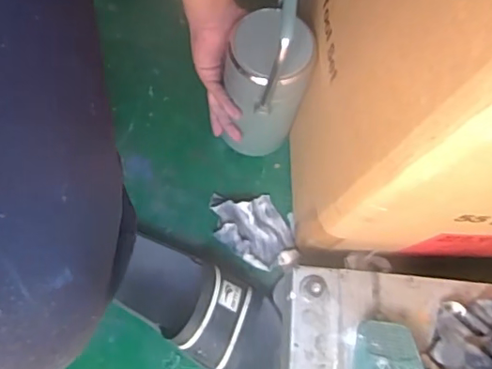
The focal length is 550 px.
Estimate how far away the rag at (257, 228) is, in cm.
70.5
